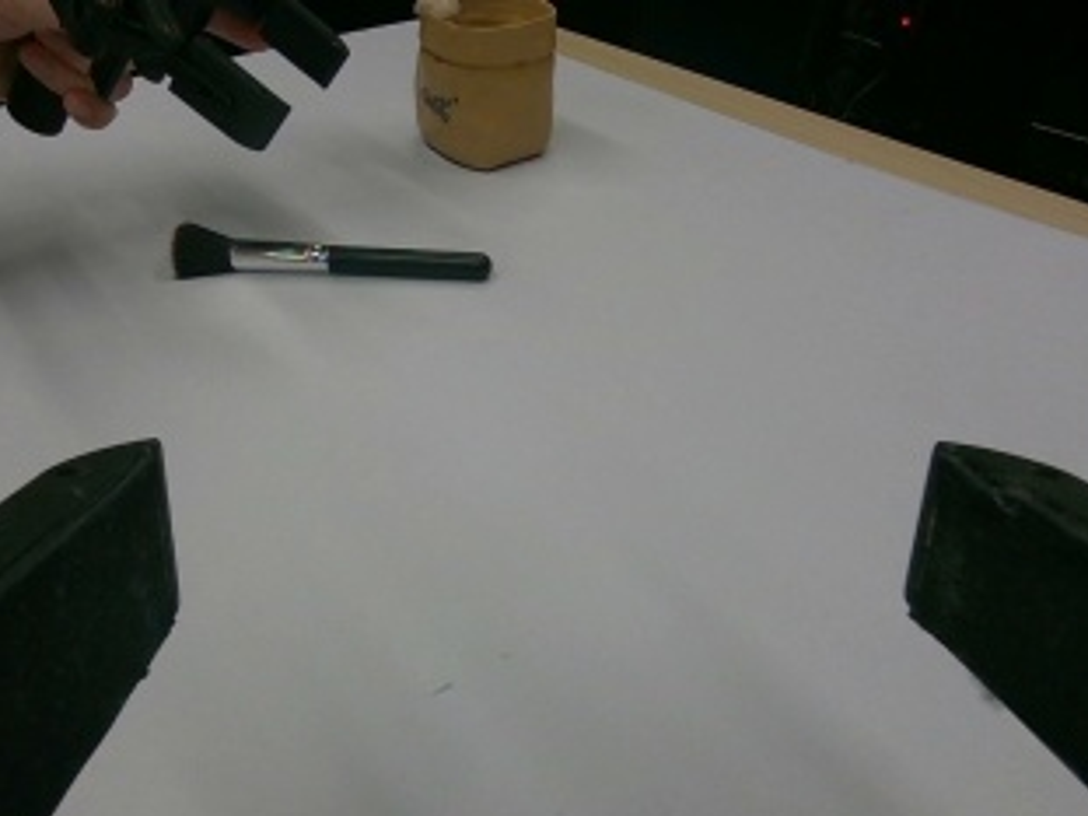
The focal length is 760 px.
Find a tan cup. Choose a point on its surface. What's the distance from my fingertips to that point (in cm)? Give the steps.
Where the fingertips would meet: at (534, 464), depth ≈ 11.2 cm
Tan cup: at (484, 78), depth ≈ 39.4 cm
Ahead = object depth − fingertip depth = 39.4 − 11.2 = 28.2 cm
Right of the fingertips ≈ -0.4 cm
Down from the fingertips ≈ -18.3 cm
Distance = √(ahead² + right² + down²) = √(28.2² + (-0.4)² + (-18.3)²) = 33.6 cm
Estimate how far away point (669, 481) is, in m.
0.251
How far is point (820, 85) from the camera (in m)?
1.774
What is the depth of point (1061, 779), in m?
0.178
